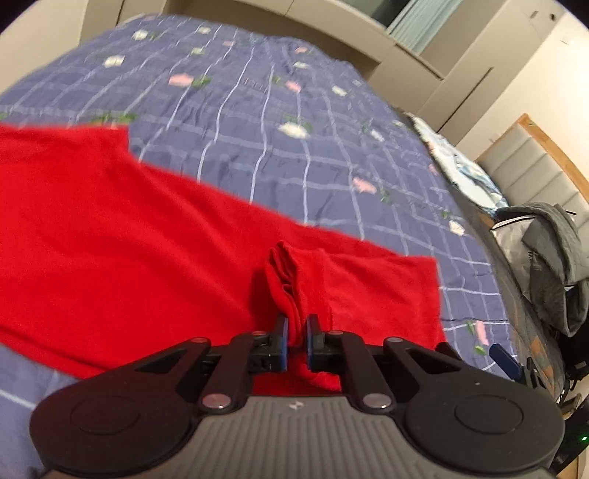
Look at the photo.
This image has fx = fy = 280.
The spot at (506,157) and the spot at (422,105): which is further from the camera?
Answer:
spot at (422,105)
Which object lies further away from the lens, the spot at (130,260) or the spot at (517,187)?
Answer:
spot at (517,187)
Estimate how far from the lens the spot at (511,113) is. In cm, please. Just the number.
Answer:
136.8
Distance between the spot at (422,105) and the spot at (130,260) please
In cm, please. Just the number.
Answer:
205.1
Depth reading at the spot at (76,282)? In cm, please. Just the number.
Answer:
13.4
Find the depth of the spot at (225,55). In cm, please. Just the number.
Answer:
52.2
